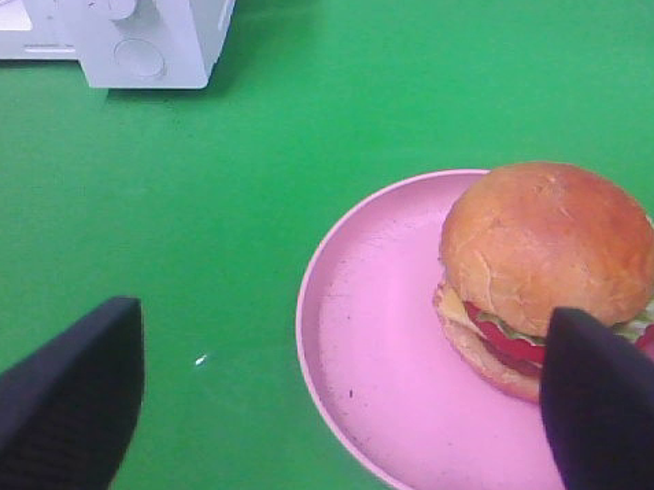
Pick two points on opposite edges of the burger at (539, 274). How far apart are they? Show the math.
Actual size ≈ 11.8 cm
Opposite edges: (439, 320), (653, 224)
Size in pixels = √((653 - 439)² + (320 - 224)²) = 235 px
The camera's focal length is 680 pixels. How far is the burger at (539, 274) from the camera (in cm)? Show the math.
Depth = focal length × actual size / size in pixels = 680 × 11.8 / 235 = 34.1 cm
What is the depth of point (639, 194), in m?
0.448
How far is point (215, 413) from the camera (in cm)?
36.1
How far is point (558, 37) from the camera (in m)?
0.562
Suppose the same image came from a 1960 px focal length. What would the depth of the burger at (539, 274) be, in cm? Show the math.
Depth = focal length × actual size / size in pixels = 1960 × 11.8 / 235 = 98.4 cm
